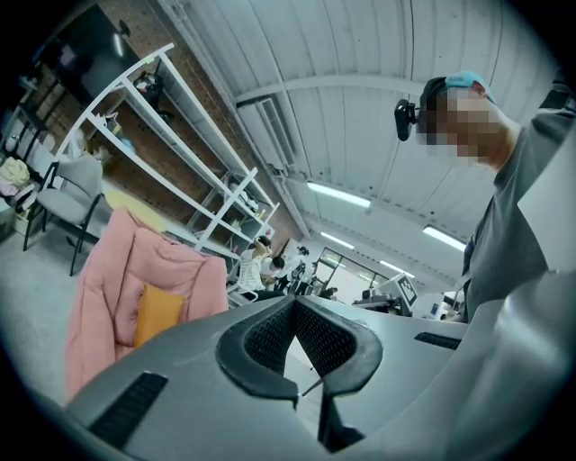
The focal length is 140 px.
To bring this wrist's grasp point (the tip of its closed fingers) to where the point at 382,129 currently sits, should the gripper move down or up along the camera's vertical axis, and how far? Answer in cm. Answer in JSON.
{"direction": "up", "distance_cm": 124.2}

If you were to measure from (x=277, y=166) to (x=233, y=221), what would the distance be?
1.423 m

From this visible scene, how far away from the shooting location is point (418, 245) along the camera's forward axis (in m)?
2.505

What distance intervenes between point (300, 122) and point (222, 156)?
1.337 meters

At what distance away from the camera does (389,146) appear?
53.47 inches

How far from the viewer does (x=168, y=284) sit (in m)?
0.485

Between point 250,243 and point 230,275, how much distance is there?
0.805m

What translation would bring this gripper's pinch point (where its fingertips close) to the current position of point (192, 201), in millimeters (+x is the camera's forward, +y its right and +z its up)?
(1342, -1228, 393)

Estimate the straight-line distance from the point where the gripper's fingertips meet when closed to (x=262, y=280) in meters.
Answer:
2.154

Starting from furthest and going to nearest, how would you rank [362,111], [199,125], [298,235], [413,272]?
[298,235] → [413,272] → [199,125] → [362,111]

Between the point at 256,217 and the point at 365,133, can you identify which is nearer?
the point at 365,133

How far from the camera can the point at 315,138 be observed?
193.7 cm

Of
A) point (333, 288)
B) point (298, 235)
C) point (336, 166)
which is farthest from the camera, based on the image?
point (298, 235)

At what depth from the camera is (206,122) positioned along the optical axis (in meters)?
1.193

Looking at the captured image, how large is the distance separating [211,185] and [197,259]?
1.929 m

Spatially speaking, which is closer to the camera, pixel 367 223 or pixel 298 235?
pixel 367 223

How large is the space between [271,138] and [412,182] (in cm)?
230.7

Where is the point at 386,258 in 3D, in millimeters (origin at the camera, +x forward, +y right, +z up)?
(3653, 2936, -931)

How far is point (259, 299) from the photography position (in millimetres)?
1443

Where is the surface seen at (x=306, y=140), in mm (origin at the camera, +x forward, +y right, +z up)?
(2090, 262, 1503)

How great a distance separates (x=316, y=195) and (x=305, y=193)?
34.5 centimetres

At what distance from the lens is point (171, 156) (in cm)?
141.4

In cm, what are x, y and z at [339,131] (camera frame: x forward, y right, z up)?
(159.9, 67.5, 135.9)

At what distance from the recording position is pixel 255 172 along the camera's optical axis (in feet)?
6.652

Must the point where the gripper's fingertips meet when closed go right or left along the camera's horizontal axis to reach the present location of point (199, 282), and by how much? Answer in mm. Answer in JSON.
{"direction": "left", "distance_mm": 492}

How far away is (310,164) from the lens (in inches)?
100.47

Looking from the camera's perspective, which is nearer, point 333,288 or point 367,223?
point 367,223
